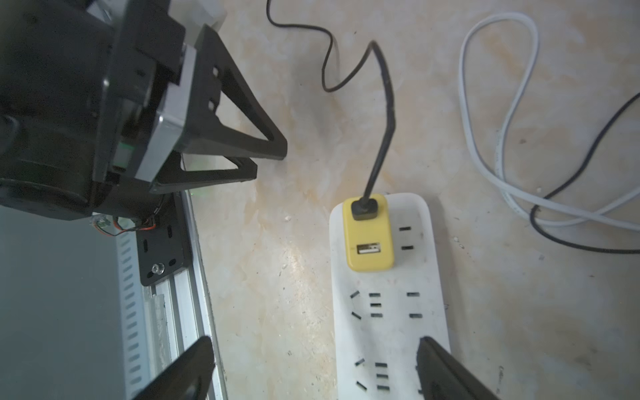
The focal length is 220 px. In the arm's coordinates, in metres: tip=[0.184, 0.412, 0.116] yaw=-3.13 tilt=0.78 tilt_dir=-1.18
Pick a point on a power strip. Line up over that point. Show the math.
Power strip: at (384, 311)
Where the gripper would land: (352, 309)
Error right in the picture ≈ 0.022 m
Error up in the picture ≈ 0.000 m
Picture right, in the arm's axes = (cos(yaw), sin(yaw)) = (cos(-3.13), sin(-3.13)) = (-1.000, -0.012)
Picture up, in the arm's axes = (-sin(yaw), cos(yaw)) = (0.012, -1.000)
Move = error right × picture right + error up × picture up = 0.022 × (-1.000, -0.012) + 0.000 × (0.012, -1.000) = (-0.022, 0.000) m
New position = tip + move = (0.184, 0.412) + (-0.022, 0.000) = (0.162, 0.412) m
Distance to move = √((-0.022)² + 0.000²) = 0.022 m
Lined up before moving (within 0.02 m)? 0.022 ≥ 0.02, so no
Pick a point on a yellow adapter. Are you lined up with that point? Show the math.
Yellow adapter: at (368, 239)
Where the gripper would land: (352, 309)
Error right in the picture ≈ 0.019 m
Error up in the picture ≈ 0.041 m
Picture right, in the arm's axes = (cos(yaw), sin(yaw)) = (cos(-3.13), sin(-3.13)) = (-1.000, -0.012)
Picture up, in the arm's axes = (-sin(yaw), cos(yaw)) = (0.012, -1.000)
Move = error right × picture right + error up × picture up = 0.019 × (-1.000, -0.012) + 0.041 × (0.012, -1.000) = (-0.019, -0.041) m
New position = tip + move = (0.184, 0.412) + (-0.019, -0.041) = (0.165, 0.371) m
Distance to move = √((-0.019)² + (-0.041)²) = 0.045 m
Lined up (within 0.02 m)? 0.045 ≥ 0.02, so no
